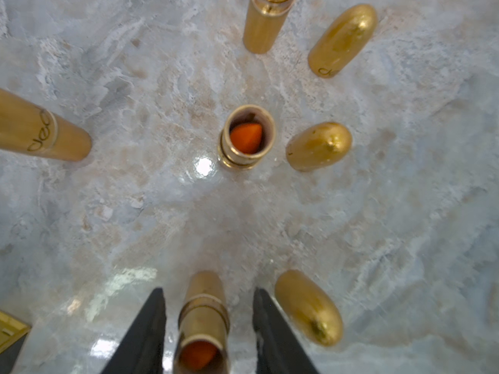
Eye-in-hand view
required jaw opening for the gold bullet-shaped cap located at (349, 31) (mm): 18
